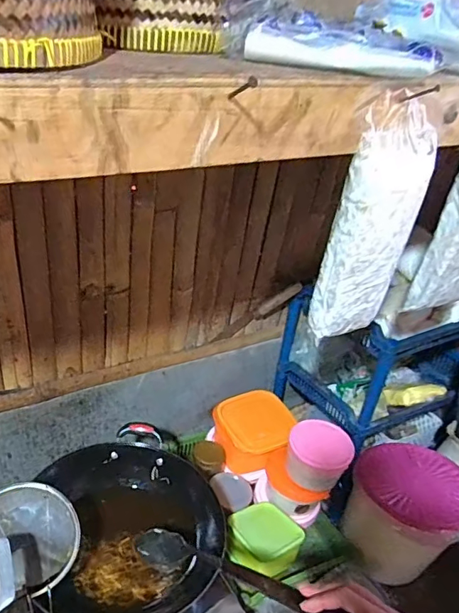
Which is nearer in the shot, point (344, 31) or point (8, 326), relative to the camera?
point (344, 31)

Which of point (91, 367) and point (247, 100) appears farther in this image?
point (91, 367)

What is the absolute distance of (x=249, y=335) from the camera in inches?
39.78

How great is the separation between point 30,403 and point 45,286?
219 millimetres

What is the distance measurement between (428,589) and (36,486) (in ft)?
2.503

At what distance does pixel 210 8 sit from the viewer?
0.442 m

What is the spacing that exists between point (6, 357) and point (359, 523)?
0.694 m

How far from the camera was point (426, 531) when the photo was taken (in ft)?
2.629

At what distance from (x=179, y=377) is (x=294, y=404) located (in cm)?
38.5

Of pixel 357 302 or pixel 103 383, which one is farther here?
pixel 103 383

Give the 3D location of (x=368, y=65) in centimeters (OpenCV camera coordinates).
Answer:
(10.8, -18.8, 43.6)

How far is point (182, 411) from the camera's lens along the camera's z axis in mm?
1029

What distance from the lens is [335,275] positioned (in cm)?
52.5

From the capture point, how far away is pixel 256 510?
32.92 inches

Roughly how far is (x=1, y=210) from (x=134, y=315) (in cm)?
28.8

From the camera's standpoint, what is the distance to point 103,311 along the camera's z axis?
2.611ft

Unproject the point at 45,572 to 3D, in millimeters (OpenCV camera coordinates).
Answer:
(-247, 357, 581)

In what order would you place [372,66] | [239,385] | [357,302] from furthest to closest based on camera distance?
[239,385]
[357,302]
[372,66]

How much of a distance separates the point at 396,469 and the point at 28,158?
0.817 m

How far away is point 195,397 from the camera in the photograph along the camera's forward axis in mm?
1028

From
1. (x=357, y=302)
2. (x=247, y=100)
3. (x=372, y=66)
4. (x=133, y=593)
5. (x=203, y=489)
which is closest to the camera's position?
(x=247, y=100)

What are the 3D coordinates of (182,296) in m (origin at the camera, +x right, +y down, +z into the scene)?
(-0.088, -0.010, 0.876)

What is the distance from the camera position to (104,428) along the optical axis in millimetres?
913
